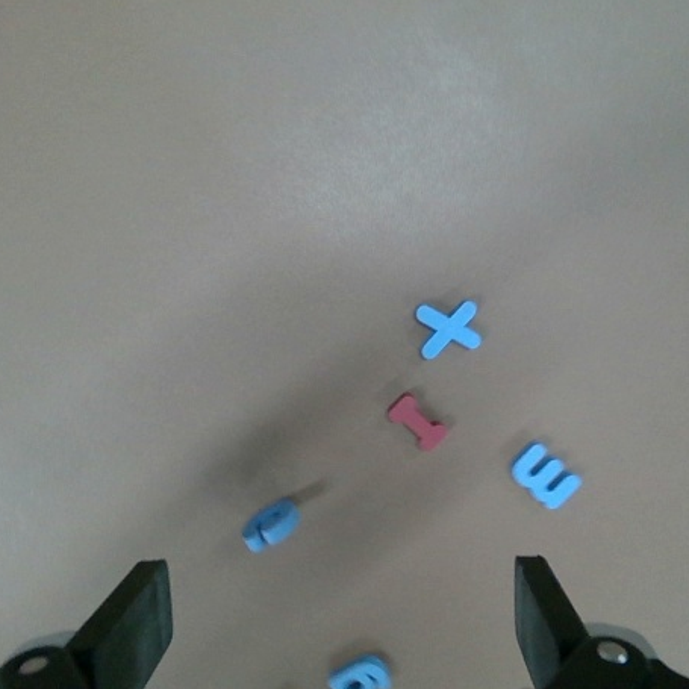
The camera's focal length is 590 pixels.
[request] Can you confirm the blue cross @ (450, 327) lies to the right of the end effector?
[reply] Yep
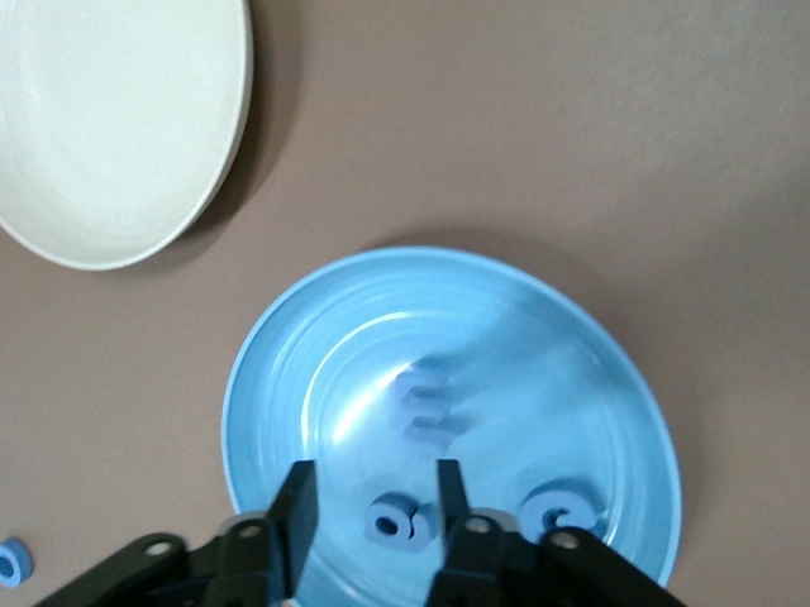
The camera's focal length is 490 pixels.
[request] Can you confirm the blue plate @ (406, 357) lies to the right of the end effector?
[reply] Yep
